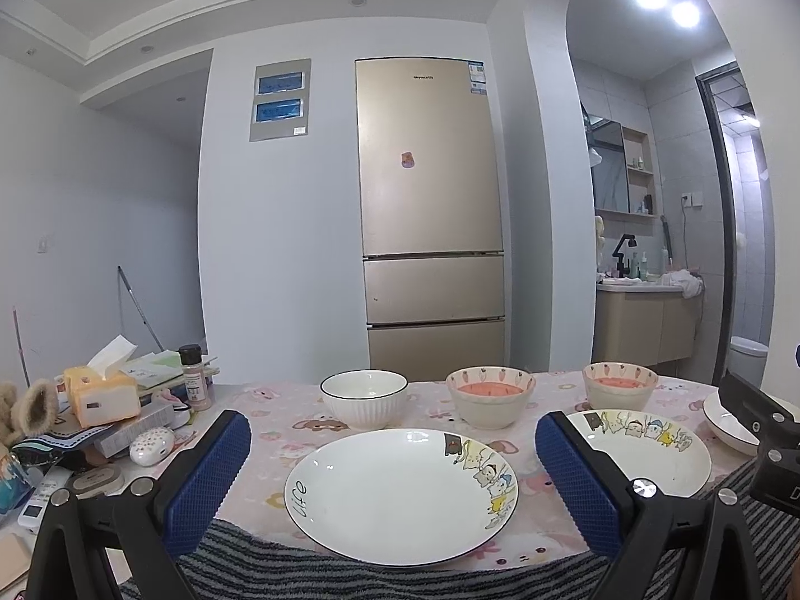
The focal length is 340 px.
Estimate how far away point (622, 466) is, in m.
0.29
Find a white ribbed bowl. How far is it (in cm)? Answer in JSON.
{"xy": [364, 399], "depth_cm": 40.2}
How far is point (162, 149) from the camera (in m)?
2.64
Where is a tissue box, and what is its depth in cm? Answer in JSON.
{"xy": [102, 391], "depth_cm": 30.1}
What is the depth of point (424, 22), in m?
1.50
